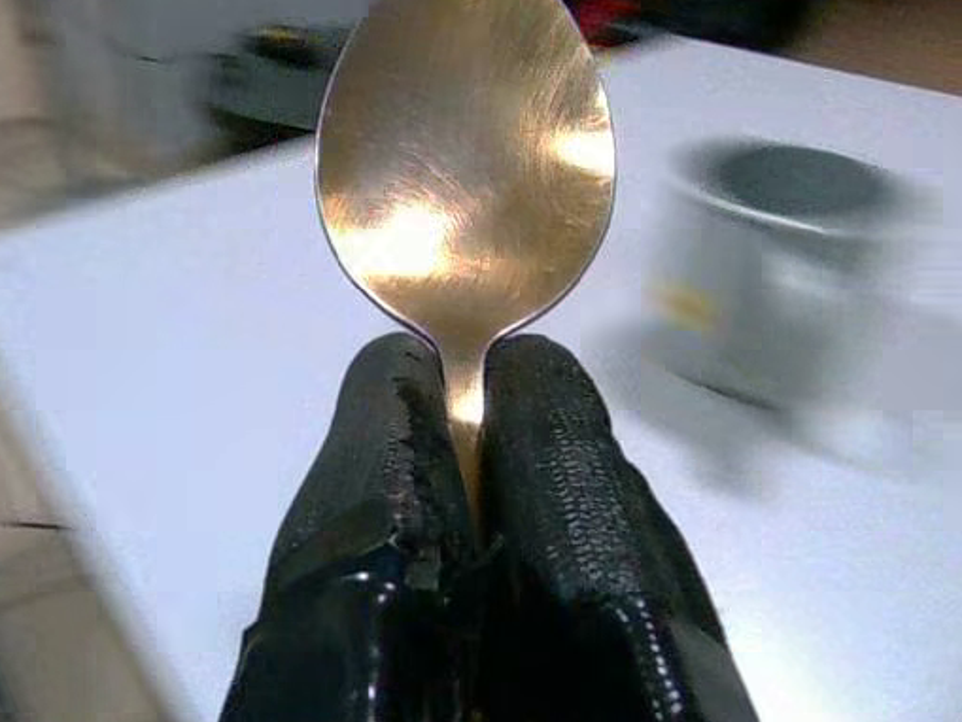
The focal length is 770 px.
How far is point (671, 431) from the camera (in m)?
0.321
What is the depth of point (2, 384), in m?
0.347
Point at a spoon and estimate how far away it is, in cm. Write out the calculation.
Location: (463, 182)
Opposite edges: (318, 164), (579, 273)
Apparent span = sqrt((579 - 318)^2 + (273 - 164)^2) = 283 px
True span ≈ 4.3 cm
Distance = focal length * true span / apparent span = 770 * 4.3 / 283 = 11.7 cm
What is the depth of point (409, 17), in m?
0.119
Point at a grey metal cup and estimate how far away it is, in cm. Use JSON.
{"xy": [783, 235], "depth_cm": 27.2}
